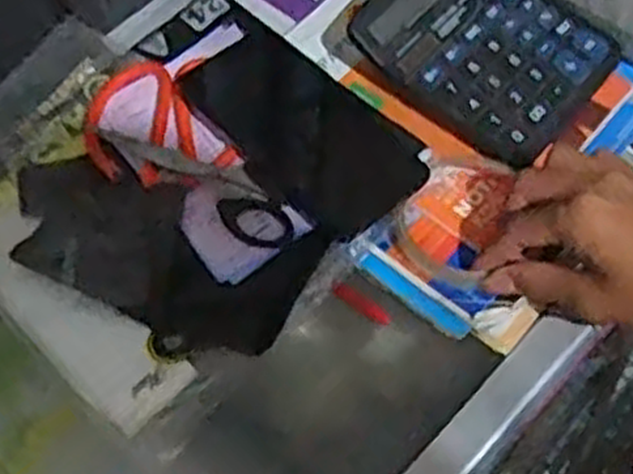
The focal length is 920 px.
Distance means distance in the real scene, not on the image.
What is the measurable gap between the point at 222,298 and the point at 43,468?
20.4 cm

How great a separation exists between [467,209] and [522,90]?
84 millimetres

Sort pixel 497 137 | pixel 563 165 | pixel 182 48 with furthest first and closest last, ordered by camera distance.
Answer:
pixel 182 48, pixel 497 137, pixel 563 165

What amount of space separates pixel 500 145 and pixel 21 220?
28.9 centimetres

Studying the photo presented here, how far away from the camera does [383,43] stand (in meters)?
0.58

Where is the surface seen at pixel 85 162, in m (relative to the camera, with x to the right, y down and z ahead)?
(-0.140, -0.046, 0.581)

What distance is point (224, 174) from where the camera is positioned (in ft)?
1.84

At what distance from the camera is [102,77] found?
2.053 feet

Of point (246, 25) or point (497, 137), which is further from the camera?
point (246, 25)

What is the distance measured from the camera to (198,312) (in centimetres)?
52.6

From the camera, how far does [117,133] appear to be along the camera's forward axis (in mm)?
588

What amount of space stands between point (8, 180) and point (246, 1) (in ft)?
0.66

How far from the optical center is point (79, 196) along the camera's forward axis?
0.57 metres

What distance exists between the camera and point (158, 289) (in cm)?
53.6

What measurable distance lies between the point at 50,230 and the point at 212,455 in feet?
0.67

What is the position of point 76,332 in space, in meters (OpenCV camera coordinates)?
(-0.133, 0.053, 0.529)

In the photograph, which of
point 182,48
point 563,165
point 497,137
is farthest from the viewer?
point 182,48

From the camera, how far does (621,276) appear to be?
1.468 ft

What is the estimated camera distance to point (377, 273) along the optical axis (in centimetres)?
53.9

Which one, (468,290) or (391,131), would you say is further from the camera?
(391,131)

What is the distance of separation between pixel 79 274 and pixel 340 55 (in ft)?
0.74

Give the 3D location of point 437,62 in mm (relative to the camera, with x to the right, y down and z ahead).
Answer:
(77, -111, 573)
